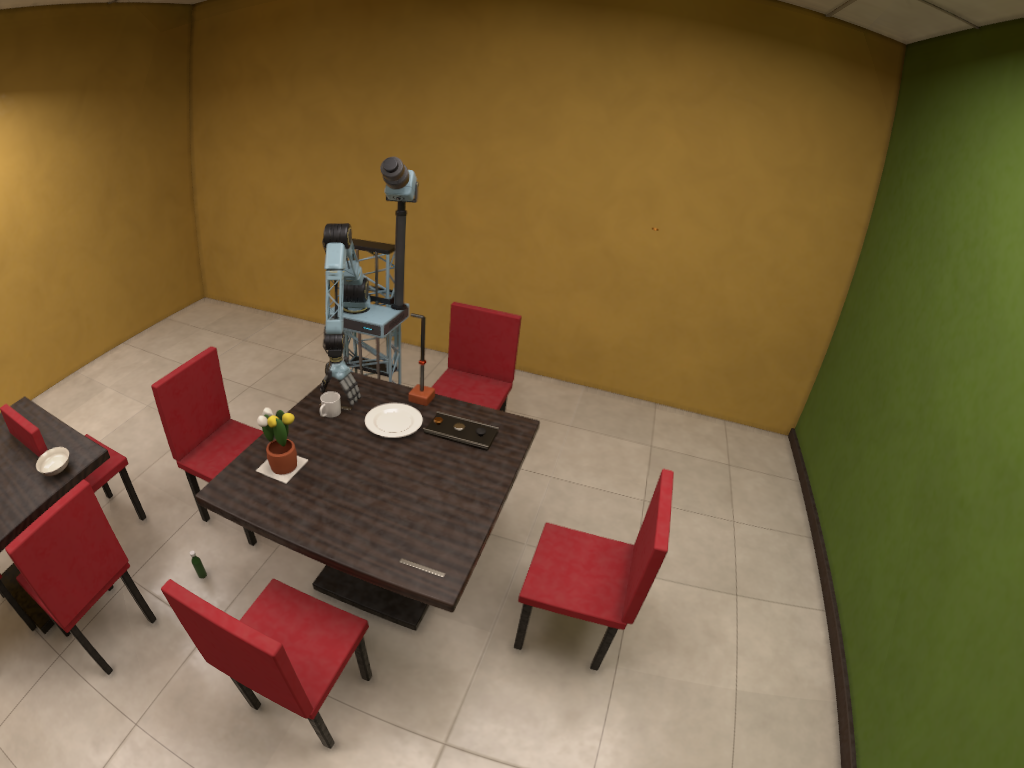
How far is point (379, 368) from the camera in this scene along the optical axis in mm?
2928

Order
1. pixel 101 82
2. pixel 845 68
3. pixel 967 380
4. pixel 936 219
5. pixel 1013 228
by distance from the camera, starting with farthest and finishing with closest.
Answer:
pixel 101 82, pixel 845 68, pixel 936 219, pixel 967 380, pixel 1013 228

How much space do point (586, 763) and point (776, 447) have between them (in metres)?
2.896

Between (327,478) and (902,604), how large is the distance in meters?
2.535

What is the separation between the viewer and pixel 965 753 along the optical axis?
93.3 cm

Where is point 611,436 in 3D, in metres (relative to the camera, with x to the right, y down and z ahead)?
(0.710, 0.375, 3.655)

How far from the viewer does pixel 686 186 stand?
10.639 feet

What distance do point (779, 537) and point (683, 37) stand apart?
10.759ft

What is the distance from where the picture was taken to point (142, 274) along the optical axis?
408.4 cm

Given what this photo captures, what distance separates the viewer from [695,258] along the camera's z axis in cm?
346.3

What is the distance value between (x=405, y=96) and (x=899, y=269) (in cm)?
358.4

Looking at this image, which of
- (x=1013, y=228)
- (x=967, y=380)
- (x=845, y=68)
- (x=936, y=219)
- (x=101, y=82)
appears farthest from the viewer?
(x=101, y=82)

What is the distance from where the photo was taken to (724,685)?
2006 mm

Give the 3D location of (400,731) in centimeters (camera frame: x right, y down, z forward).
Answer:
(-44.8, 139.6, 173.6)

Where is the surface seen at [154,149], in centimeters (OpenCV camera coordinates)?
(-337.0, -221.0, 374.6)

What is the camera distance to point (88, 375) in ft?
11.524

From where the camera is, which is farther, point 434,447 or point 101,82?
point 101,82

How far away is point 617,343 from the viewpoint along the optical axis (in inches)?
155.73

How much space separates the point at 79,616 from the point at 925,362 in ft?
13.063

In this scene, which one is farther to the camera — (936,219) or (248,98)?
(248,98)

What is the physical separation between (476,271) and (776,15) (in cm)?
293.5

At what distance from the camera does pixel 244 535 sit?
2.485 m
